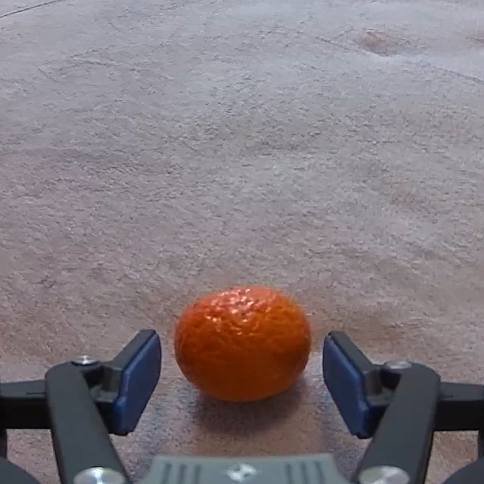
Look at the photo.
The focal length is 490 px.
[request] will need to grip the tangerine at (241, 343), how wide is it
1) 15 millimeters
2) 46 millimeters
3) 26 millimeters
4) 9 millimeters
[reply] 2)
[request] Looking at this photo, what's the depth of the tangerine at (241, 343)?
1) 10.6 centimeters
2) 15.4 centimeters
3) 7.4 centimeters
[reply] 2)
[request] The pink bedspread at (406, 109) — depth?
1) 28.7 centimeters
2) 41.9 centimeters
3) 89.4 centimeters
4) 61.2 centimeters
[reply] 1)
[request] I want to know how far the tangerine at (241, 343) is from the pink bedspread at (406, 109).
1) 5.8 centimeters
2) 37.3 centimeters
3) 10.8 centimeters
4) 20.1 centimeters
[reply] 4)
